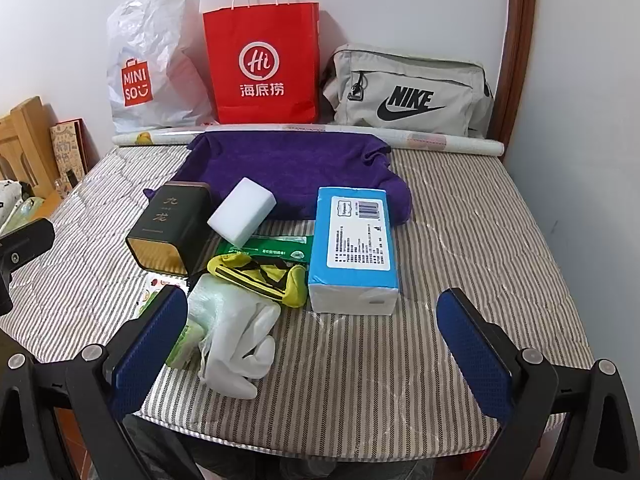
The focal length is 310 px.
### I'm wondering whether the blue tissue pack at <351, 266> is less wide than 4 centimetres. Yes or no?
no

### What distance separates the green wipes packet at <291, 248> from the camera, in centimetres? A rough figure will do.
Looking through the camera, the green wipes packet at <291, 248> is about 39 centimetres away.

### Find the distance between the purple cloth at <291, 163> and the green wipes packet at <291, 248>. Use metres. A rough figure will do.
From the purple cloth at <291, 163> to the green wipes packet at <291, 248> it is 0.20 metres.

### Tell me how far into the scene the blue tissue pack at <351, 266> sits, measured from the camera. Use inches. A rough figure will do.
The camera sees the blue tissue pack at <351, 266> at a depth of 12 inches.

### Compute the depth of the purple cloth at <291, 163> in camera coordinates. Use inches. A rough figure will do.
In this image, the depth of the purple cloth at <291, 163> is roughly 22 inches.

